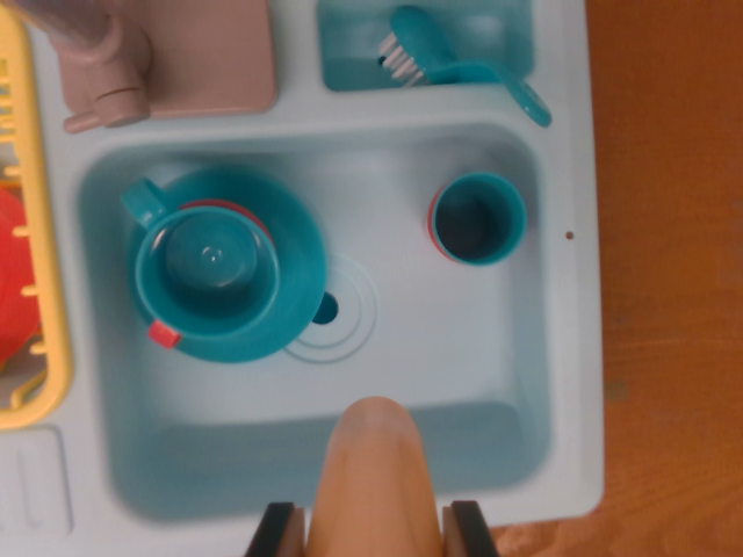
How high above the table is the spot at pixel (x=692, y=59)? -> Its height is 0.0 centimetres.
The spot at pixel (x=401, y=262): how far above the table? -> Its height is 3.3 centimetres.
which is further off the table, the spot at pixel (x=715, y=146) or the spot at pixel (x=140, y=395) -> It's the spot at pixel (x=140, y=395).
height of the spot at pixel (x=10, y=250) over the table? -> It's 5.1 centimetres up.
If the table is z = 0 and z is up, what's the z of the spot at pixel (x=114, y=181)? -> It's 6.4 centimetres up.
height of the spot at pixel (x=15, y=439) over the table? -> Its height is 9.5 centimetres.
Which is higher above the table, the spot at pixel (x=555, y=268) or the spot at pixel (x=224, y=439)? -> The spot at pixel (x=555, y=268) is higher.
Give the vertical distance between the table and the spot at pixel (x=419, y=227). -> It's 3.3 centimetres up.
